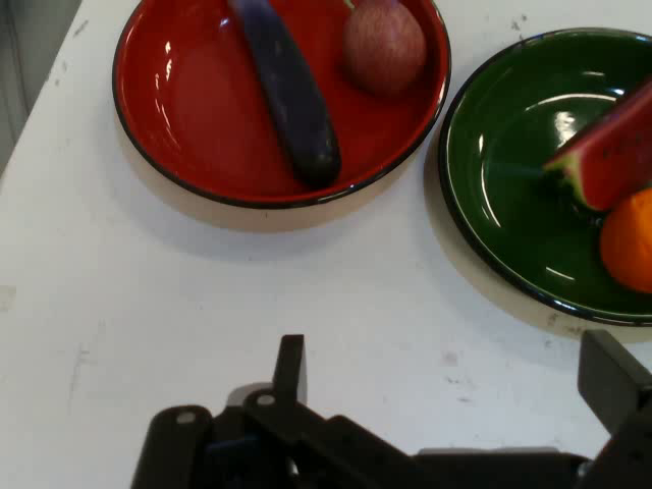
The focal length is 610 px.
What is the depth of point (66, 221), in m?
0.443
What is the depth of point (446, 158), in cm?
41.5
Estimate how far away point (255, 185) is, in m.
0.444
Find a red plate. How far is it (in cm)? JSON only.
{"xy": [191, 106], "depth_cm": 47.6}
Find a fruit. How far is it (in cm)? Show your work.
Location: (385, 51)
Opposite edges: (343, 47), (425, 47)
Apparent size = 425 - 343 = 82 px
Actual size ~ 5.7 cm
Depth = focal length * actual size / apparent size = 610 * 5.7 / 82 = 42.4 cm
